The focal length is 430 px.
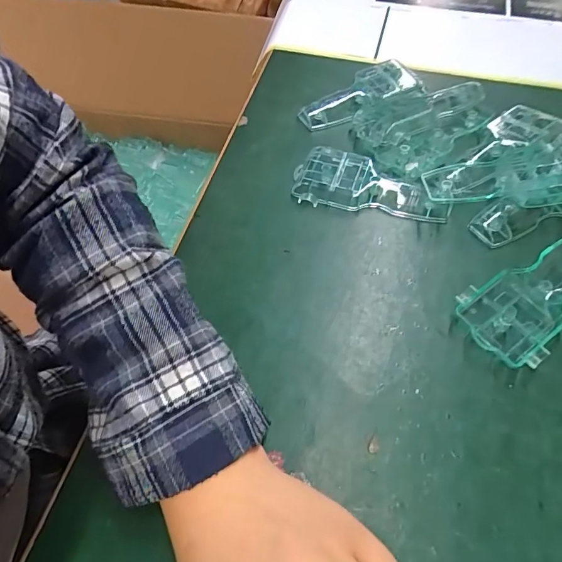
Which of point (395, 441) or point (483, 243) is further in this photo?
point (483, 243)

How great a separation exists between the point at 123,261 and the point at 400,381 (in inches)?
7.05

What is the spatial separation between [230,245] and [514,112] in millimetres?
275

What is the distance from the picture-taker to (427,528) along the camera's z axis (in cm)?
23.1

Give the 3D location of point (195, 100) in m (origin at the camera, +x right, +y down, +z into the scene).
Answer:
(-0.208, -0.440, 1.060)

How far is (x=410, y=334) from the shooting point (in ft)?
0.952

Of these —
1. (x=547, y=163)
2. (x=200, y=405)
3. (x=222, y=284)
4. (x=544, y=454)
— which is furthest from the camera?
(x=547, y=163)

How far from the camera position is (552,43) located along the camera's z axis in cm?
53.5

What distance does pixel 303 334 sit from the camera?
0.289 metres

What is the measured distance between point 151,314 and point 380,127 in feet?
0.848

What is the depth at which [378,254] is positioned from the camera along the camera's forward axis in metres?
0.324

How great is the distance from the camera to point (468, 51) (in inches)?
22.54

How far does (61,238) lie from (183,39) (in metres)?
0.850

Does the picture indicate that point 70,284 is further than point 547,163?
No

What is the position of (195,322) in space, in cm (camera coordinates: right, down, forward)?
(-4.4, 2.2, 22.4)

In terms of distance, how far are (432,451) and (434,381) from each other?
0.042 metres

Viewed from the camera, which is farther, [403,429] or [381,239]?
[381,239]

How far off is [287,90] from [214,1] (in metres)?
0.603

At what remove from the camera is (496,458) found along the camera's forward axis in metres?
0.249

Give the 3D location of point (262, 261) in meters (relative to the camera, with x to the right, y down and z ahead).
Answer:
(-0.014, -0.014, 0.319)

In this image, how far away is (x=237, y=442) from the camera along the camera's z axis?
21.0 centimetres

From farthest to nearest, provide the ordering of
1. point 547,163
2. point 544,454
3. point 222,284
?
point 547,163 > point 222,284 > point 544,454

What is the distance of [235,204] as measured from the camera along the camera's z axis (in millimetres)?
352
